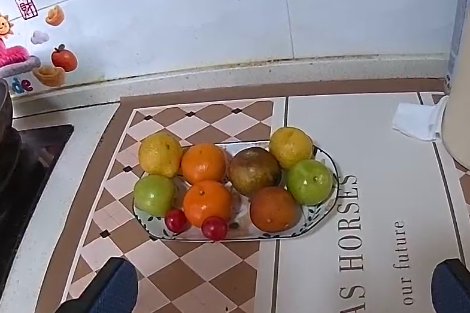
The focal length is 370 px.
Is the green apple at pixel x=310, y=181 more than 2.1cm in width?
[a] Yes
[b] No

[a] Yes

Estimate the distance that separates the green apple at pixel x=310, y=181 and the plate at pixel x=240, y=227.
[a] 10.9cm
[b] 2.4cm
[c] 22.9cm
[d] 5.2cm

[a] 10.9cm

